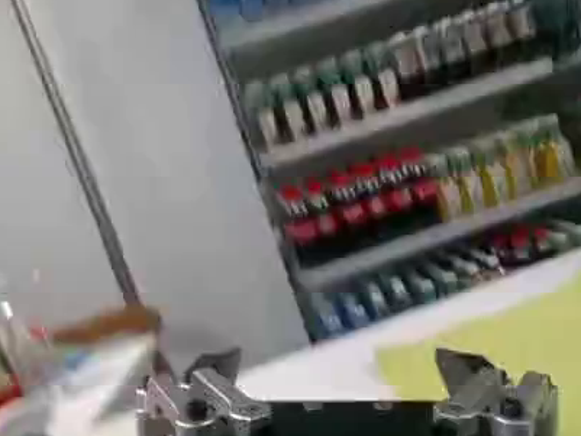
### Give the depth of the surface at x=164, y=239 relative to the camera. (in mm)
Approximately 1909 mm.

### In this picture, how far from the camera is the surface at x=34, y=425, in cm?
It's 69.7 cm away.

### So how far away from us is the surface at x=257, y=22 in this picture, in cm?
Estimated at 135.0 cm.

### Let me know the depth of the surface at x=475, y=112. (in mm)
The depth is 1707 mm.

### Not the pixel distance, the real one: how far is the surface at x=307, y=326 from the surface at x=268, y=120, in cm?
About 57.6 cm apart.

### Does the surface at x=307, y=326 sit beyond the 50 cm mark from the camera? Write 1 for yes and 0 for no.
1

